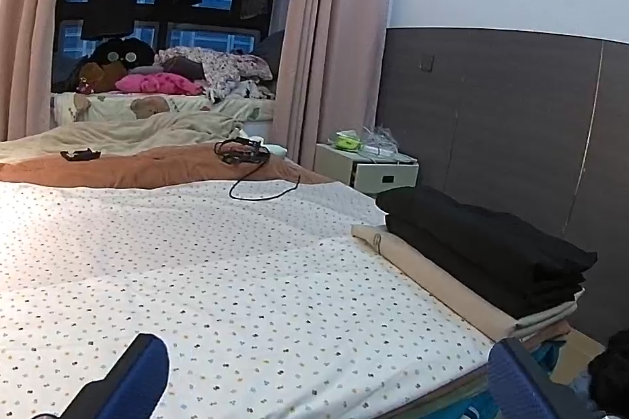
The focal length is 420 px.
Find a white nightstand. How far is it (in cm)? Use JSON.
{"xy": [366, 173], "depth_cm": 186.9}
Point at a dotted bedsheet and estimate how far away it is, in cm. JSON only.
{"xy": [15, 292], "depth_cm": 49.9}
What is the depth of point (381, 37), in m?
2.08
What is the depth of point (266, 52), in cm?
232.0
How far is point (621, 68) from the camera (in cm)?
117.3
